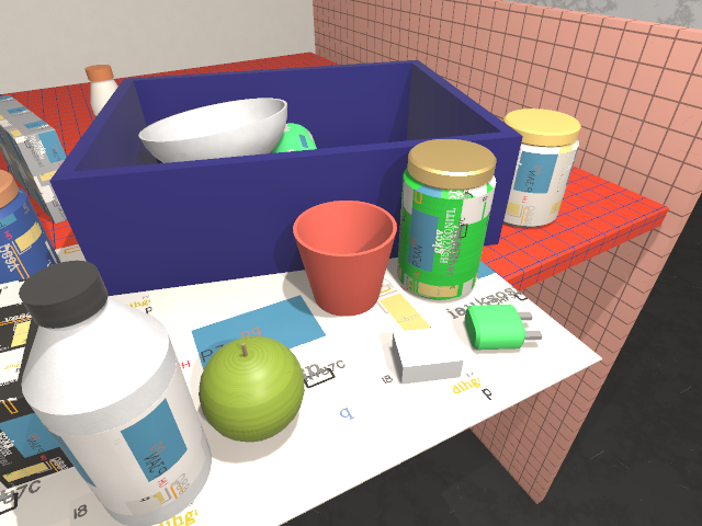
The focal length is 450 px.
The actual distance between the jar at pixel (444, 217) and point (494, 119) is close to 15.6 cm.
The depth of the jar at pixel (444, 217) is 35.3 cm.
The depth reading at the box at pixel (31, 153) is 48.1 cm.
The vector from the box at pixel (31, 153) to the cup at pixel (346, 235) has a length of 35.5 cm.
